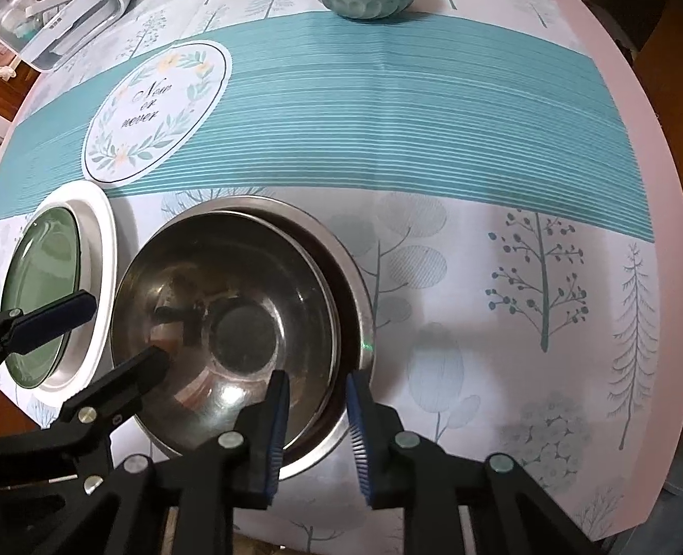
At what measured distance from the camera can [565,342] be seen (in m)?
0.167

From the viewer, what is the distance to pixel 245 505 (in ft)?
0.198

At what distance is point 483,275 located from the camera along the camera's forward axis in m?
0.182

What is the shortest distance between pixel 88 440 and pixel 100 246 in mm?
210

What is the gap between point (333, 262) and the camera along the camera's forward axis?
141 mm

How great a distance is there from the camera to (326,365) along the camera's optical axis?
0.404ft

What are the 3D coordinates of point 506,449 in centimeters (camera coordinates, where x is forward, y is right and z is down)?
(15.9, 10.8, 10.7)

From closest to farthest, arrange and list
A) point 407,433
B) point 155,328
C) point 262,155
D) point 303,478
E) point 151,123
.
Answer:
point 407,433 < point 155,328 < point 303,478 < point 262,155 < point 151,123

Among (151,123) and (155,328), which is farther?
(151,123)

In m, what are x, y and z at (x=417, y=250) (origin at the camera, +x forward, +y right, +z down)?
(0.190, 0.047, -0.017)

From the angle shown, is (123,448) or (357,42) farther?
(357,42)

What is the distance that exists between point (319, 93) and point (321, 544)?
1.102ft

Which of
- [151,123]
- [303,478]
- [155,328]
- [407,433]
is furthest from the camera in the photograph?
[151,123]

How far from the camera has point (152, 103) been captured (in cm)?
24.8

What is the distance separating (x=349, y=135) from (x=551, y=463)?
271 mm

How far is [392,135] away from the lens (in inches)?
8.14

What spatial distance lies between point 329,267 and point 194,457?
96 millimetres

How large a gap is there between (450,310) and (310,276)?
0.308ft

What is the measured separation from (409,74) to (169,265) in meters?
0.229

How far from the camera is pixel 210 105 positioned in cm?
23.4

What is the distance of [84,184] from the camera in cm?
21.9

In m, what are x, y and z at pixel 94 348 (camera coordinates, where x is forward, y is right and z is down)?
(0.185, -0.191, 0.052)

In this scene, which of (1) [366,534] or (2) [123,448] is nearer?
(1) [366,534]
